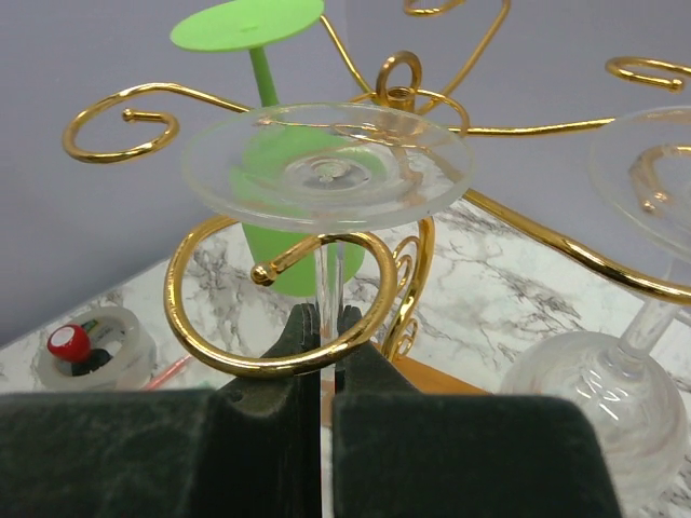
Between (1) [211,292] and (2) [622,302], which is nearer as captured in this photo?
(2) [622,302]

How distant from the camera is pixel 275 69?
619mm

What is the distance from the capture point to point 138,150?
5.62 inches

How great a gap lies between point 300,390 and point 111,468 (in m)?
0.06

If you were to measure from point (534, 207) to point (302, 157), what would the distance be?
0.52 metres

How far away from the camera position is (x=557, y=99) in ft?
1.50

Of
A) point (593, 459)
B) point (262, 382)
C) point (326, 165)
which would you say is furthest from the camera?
point (326, 165)

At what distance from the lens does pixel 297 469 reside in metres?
0.08

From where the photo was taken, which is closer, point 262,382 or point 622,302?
point 262,382

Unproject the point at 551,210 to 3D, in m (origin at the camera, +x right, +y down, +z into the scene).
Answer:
(0.264, -0.067, 0.550)

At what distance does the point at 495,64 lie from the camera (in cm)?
49.4

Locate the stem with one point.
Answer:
(329, 275)

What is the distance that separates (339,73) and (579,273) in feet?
1.56

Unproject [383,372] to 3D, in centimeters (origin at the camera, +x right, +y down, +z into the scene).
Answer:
(0.7, 2.3, 8.6)

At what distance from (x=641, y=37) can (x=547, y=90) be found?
0.10 m

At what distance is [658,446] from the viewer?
0.486ft

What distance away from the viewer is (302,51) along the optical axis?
632 mm

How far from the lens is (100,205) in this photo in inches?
21.74
